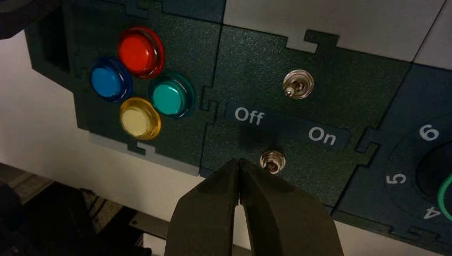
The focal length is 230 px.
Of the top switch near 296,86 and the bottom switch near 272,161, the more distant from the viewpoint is the bottom switch.
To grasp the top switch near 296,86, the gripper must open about 17 millimetres.
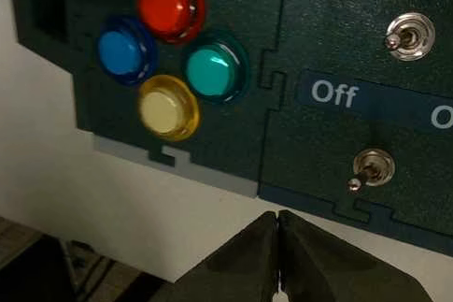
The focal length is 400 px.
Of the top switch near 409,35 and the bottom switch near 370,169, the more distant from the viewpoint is the bottom switch.
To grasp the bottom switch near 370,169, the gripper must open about 18 millimetres.
